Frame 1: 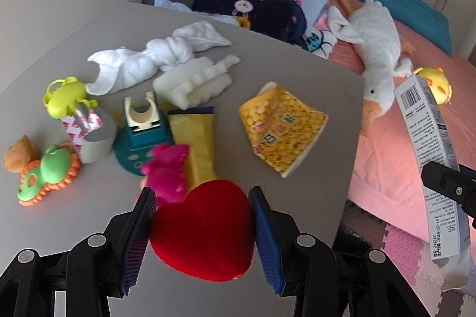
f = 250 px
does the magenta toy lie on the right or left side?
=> Left.
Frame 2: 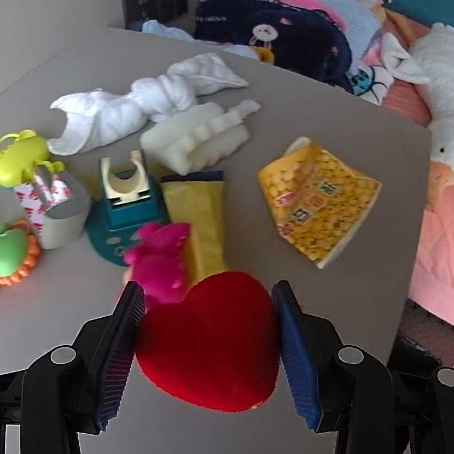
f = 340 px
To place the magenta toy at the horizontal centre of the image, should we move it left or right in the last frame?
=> Right.
